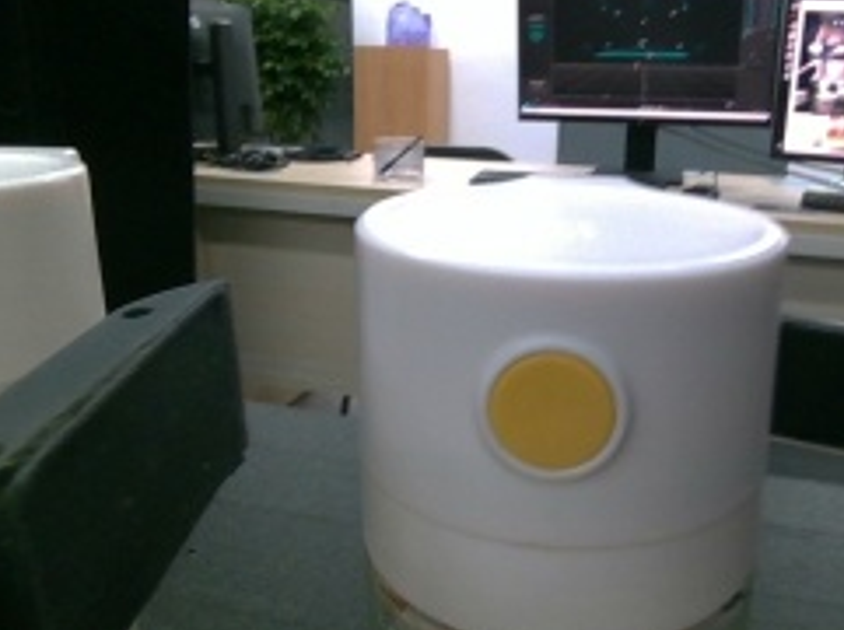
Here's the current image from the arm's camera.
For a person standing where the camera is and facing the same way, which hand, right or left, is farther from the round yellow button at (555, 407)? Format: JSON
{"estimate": "left"}

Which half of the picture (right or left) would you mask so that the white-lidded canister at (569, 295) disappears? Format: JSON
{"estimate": "right"}

